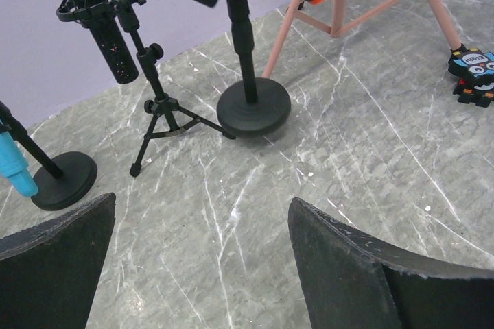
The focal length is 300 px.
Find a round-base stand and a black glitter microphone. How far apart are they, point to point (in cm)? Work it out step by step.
Round-base stand: pixel (61, 192), depth ~ 47.3 cm
Black glitter microphone: pixel (93, 13), depth ~ 37.1 cm
Gap in the image plane ~ 25.2 cm
Depth gap = 47.3 - 37.1 = 10.2 cm
Distance = sqrt(gap in the image plane**2 + depth gap**2) = sqrt(25.2**2 + 10.2**2) = 27.2 cm
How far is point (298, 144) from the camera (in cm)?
45.6
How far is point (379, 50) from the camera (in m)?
0.56
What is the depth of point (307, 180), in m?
0.41
